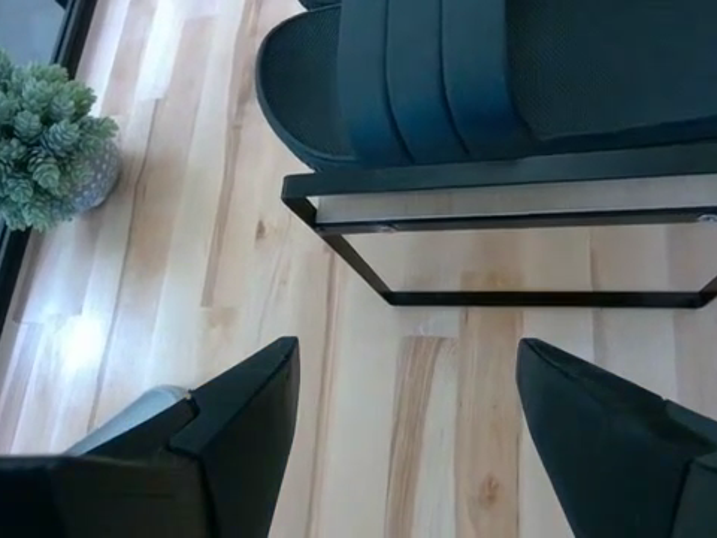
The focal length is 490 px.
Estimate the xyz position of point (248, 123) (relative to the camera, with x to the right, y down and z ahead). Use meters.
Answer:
(-0.104, -0.137, 0.459)

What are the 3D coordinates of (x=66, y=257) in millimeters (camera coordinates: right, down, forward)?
(-291, -11, 483)

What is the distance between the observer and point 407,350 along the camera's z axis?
34.9 centimetres

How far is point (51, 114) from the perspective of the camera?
0.39m

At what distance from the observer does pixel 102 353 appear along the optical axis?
0.44m

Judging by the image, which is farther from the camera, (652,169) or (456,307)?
(456,307)

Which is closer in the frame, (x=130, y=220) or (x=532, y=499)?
(x=532, y=499)

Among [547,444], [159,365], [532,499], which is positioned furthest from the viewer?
[159,365]

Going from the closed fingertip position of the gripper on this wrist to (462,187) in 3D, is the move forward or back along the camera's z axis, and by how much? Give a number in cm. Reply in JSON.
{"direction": "forward", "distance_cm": 7.4}

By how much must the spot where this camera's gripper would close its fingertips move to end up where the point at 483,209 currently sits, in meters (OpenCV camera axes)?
(0.038, -0.044, 0.085)

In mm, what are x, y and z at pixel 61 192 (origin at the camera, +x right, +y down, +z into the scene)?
(-250, -65, 409)

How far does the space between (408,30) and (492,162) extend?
0.185 feet

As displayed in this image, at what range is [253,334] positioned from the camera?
394 millimetres

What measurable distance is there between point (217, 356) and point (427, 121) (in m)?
0.29

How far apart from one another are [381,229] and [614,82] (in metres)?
0.11

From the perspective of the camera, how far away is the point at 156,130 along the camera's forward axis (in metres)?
0.49

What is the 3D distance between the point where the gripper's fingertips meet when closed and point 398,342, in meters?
0.25

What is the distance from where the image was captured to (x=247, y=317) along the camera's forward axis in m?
0.40

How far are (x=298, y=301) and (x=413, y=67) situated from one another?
0.25 m

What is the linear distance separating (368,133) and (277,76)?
0.07 meters

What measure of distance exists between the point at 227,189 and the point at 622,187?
13.88 inches

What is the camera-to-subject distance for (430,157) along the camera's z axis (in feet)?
0.62

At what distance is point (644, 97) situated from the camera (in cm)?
17.4

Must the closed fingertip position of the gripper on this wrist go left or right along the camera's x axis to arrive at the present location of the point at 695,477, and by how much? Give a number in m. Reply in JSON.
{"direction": "right", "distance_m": 0.028}

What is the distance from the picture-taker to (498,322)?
334mm

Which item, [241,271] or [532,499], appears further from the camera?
[241,271]

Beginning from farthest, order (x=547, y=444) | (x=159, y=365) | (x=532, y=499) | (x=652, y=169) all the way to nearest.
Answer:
(x=159, y=365), (x=532, y=499), (x=652, y=169), (x=547, y=444)
